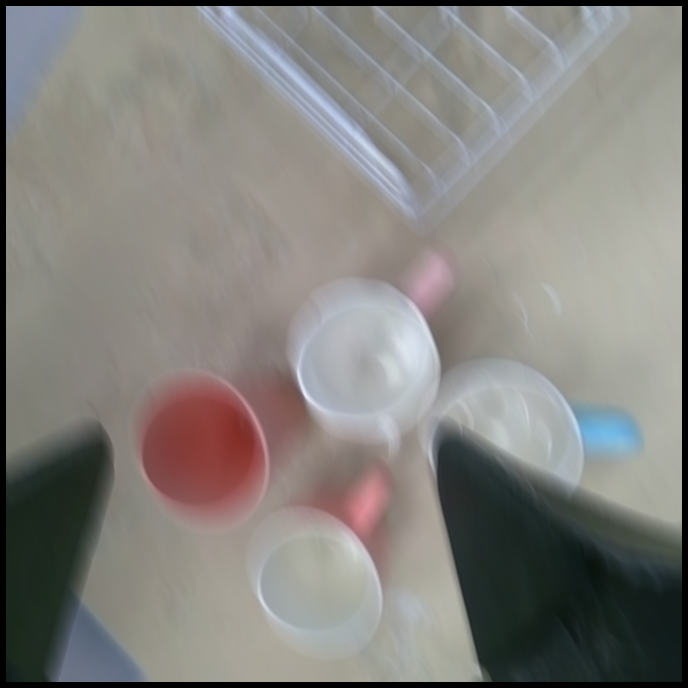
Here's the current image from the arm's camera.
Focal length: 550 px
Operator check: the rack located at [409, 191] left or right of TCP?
Right

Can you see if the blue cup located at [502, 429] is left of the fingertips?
No

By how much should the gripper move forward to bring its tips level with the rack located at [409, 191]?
Approx. 281 mm

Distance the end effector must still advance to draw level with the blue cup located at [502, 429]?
Approx. 146 mm

